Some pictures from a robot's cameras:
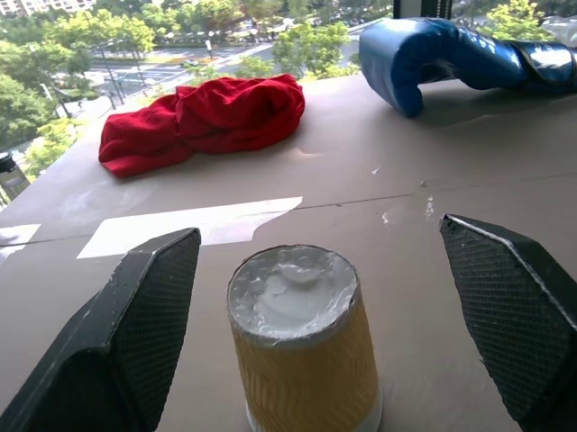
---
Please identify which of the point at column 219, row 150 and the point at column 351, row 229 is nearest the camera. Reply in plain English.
The point at column 351, row 229.
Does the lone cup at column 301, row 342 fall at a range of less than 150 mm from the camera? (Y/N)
Y
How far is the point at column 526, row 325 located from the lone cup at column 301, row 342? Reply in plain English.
It comes to 70 mm.
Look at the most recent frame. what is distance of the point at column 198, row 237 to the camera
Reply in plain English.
Estimated at 101 mm.
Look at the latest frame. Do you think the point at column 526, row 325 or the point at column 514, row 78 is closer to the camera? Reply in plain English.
The point at column 526, row 325 sits closer.
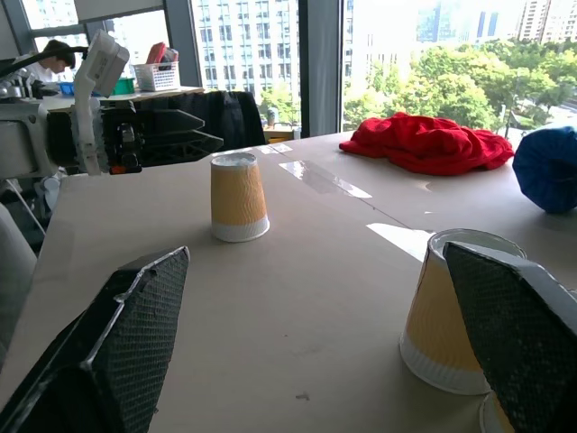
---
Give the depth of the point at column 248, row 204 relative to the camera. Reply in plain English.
Estimated at 378 mm.
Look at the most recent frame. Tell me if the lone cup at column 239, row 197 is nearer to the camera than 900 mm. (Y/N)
Y
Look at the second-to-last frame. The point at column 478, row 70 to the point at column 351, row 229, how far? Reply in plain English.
Approximately 248 mm.
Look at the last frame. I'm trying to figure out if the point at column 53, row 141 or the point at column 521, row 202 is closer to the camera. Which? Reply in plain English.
The point at column 53, row 141, I think.
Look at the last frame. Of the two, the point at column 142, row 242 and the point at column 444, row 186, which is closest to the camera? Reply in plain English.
It's the point at column 142, row 242.
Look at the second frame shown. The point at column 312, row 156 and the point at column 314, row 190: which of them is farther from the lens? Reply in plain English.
The point at column 312, row 156, it's more distant.
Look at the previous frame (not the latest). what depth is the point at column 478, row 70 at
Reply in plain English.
It's roughly 383 mm from the lens.
